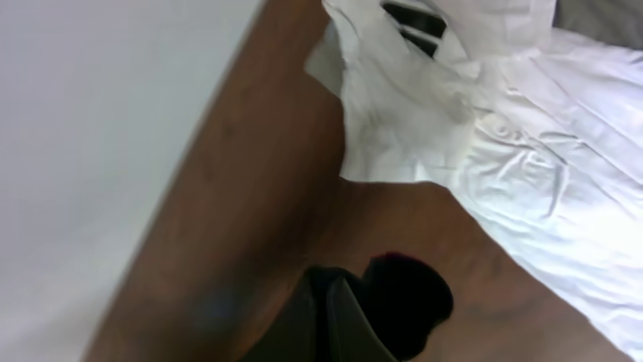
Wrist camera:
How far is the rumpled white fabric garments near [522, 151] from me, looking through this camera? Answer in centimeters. Maybe 31.1cm.
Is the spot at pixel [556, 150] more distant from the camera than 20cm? yes
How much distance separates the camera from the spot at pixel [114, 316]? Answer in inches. Approximately 30.1in.
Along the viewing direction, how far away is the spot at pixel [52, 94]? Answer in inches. The depth is 17.4in.
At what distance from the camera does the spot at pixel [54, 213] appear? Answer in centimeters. That's 54.9cm.
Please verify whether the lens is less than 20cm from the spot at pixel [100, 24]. no
